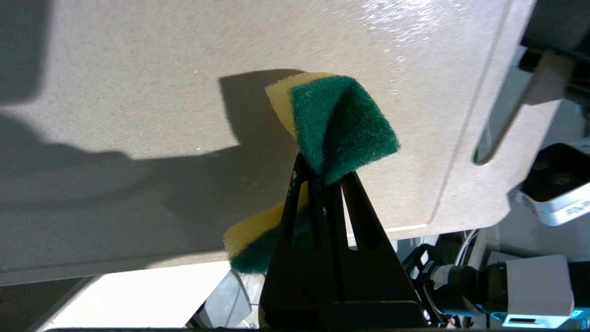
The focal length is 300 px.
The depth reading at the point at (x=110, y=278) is 215 millimetres.
